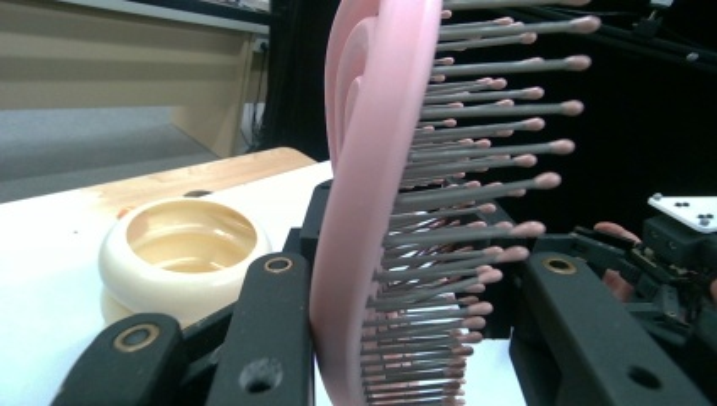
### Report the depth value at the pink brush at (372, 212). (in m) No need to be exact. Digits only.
0.06

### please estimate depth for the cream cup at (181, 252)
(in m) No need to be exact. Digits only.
0.27

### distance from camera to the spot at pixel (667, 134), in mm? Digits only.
905

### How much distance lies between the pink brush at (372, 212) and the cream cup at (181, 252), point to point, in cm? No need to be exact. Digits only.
25

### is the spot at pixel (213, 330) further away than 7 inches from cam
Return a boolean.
False

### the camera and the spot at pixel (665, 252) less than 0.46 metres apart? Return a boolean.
True

